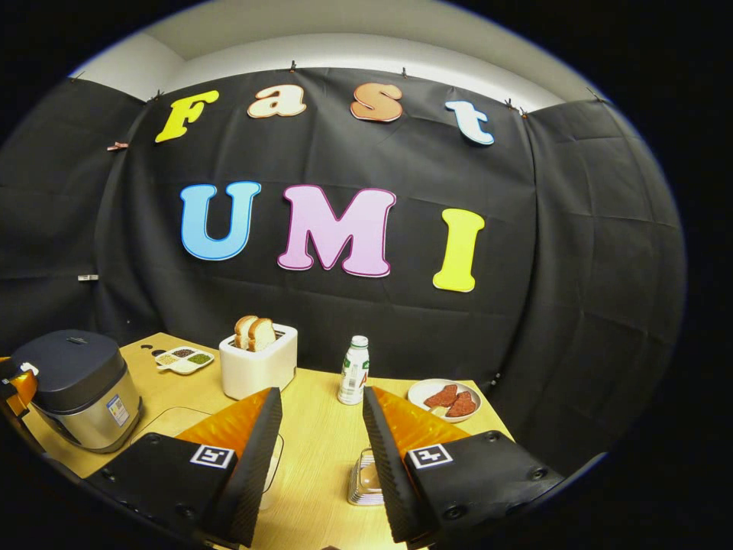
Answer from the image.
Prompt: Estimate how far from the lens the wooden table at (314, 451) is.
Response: 35.4 cm

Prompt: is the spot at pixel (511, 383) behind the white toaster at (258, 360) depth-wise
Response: Yes

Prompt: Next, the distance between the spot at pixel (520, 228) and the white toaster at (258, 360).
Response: 105.5 cm

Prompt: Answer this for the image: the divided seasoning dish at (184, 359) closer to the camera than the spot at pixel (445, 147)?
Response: Yes

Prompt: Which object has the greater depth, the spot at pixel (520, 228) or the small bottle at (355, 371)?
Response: The spot at pixel (520, 228)

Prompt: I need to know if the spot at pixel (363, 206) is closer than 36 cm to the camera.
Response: No

